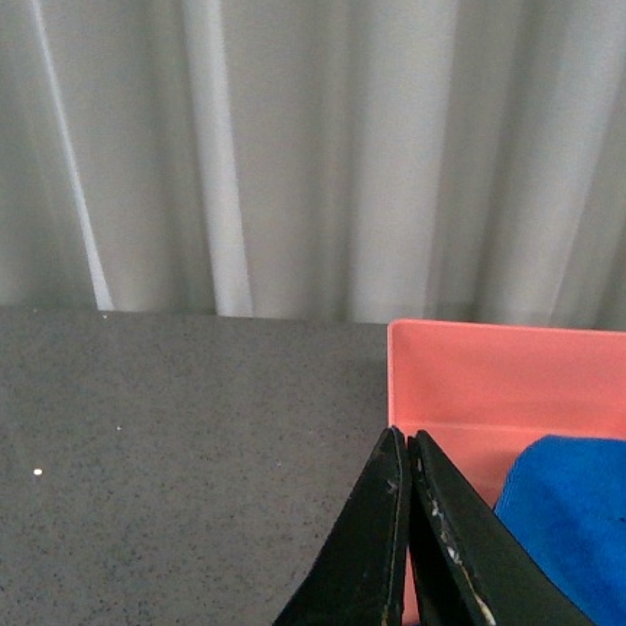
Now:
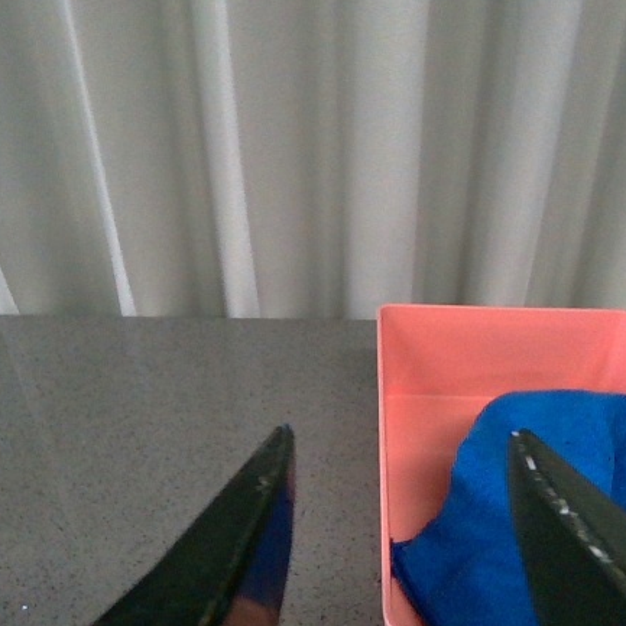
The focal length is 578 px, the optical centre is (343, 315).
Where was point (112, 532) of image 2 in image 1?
[63, 595]
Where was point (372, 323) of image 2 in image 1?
[379, 328]
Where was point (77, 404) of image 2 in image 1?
[36, 420]
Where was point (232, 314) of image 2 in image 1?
[221, 311]
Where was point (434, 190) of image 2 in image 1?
[457, 180]
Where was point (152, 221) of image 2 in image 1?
[130, 206]
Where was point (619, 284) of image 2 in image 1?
out of view
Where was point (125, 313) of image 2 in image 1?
[100, 306]
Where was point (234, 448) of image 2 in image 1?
[216, 485]
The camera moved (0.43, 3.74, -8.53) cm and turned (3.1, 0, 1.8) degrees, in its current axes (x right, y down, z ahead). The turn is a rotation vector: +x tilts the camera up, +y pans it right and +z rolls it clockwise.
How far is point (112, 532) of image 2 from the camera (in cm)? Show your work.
In image 1: (63, 595)
Lens distortion: small
With the camera's turn undone = (63, 595) rotated by (-3.1, 0, -1.8) degrees = (65, 644)
Shift in y = 644 − 532 = 112 px
Pixels from centre = 644 − 315 = 329 px
Depth = (focal length × move down − pixels from centre × move ahead) / shift = (578 × 3.74 − 329 × (-8.53)) / 112 = (2161.72 − (-2806.37)) / 112 = 4968.09 / 112 = 44.4 cm
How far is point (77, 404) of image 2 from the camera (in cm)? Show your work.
In image 1: (36, 420)
Lens distortion: small
With the camera's turn undone = (36, 420) rotated by (-3.1, 0, -1.8) degrees = (36, 462)
Shift in y = 462 − 404 = 58 px
Pixels from centre = 462 − 315 = 147 px
Depth = (focal length × move down − pixels from centre × move ahead) / shift = (578 × 3.74 − 147 × (-8.53)) / 58 = (2161.72 − (-1253.91)) / 58 = 3415.63 / 58 = 58.9 cm
